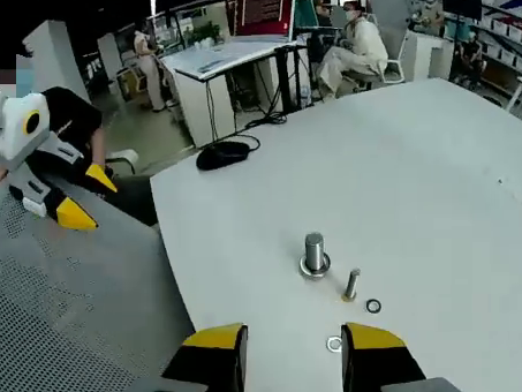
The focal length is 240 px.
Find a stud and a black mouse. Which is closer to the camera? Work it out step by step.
Stud: at (315, 255), depth ≈ 25.9 cm
Black mouse: at (226, 152), depth ≈ 46.5 cm
Comparison: 25.9 < 46.5
Closer: stud
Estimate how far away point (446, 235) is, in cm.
30.1
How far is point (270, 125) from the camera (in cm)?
57.2
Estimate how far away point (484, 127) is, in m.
0.506
